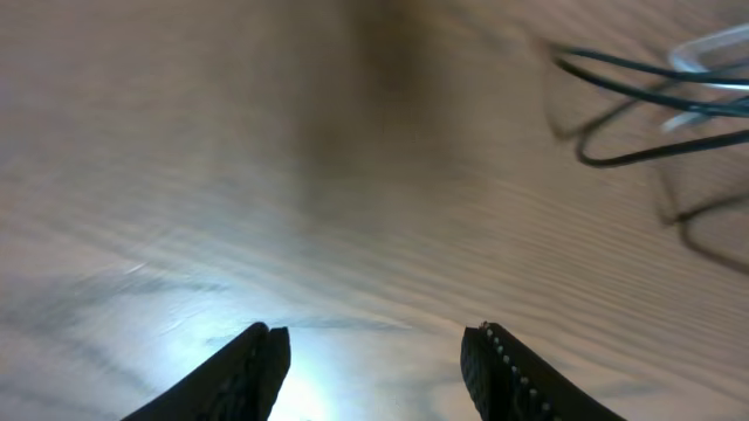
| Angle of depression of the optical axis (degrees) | 78 |
